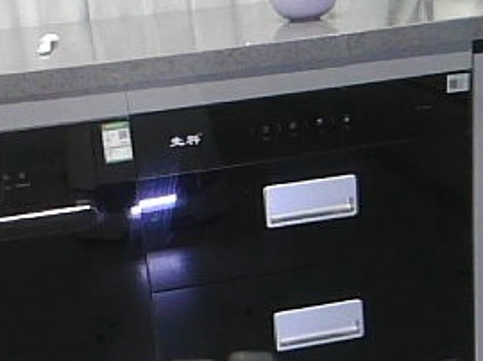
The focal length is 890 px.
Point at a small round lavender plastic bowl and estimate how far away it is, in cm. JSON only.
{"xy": [303, 2], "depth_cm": 157.1}
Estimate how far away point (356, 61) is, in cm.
145.3
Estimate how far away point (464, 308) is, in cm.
163.2
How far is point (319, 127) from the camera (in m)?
1.476
